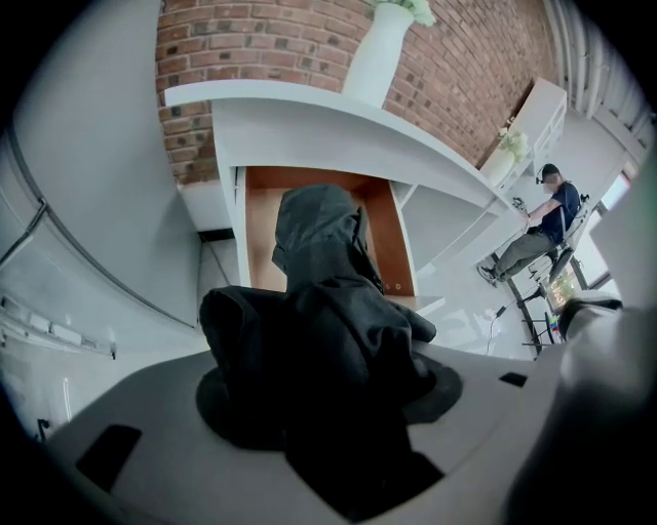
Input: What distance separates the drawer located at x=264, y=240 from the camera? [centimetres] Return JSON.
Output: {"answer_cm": 28.3}
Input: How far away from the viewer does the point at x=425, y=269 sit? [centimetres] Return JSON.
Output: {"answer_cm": 103.7}
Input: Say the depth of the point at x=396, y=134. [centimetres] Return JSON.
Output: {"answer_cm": 16.1}
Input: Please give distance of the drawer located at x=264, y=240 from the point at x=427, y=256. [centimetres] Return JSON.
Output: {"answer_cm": 80.2}
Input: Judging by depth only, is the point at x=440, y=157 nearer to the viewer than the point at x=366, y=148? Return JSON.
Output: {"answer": false}
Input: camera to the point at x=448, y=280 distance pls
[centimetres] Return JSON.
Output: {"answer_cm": 110.7}
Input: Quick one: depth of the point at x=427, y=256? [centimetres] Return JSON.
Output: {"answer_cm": 75.4}
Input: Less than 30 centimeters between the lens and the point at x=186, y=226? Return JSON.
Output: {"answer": false}
